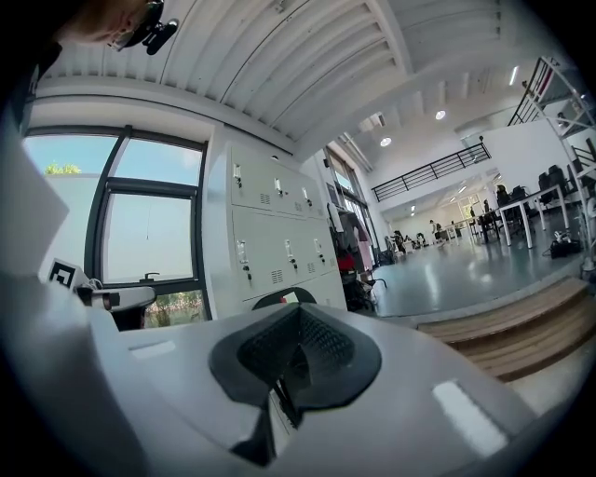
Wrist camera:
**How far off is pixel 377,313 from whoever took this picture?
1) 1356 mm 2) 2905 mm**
1)

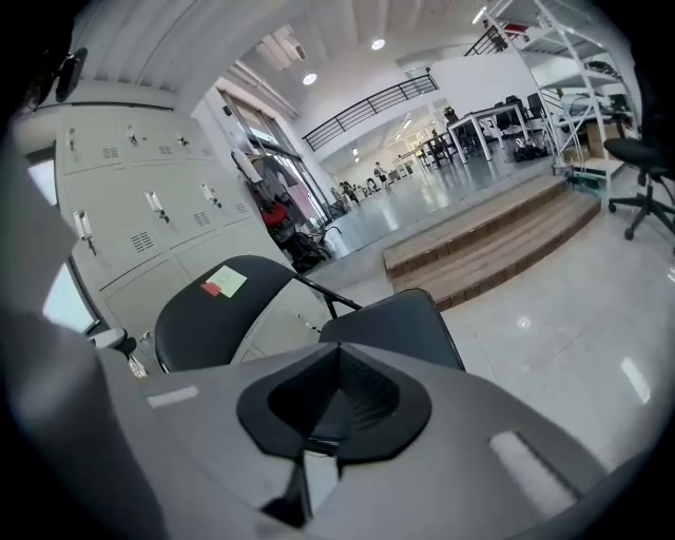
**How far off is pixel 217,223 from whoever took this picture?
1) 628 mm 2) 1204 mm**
1)

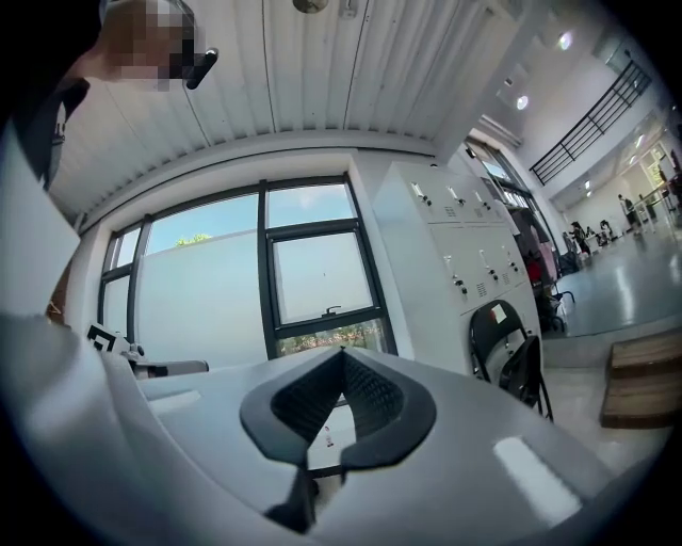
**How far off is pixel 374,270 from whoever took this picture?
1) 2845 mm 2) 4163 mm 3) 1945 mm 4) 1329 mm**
4)

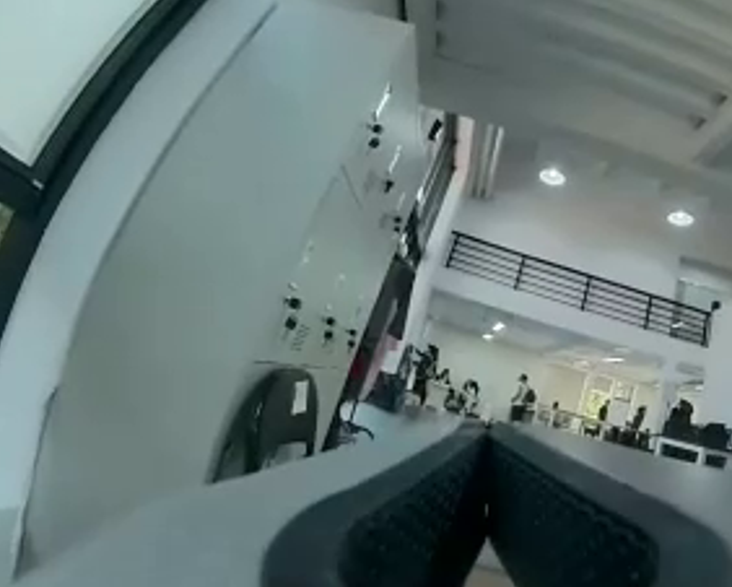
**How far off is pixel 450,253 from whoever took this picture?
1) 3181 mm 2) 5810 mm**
2)

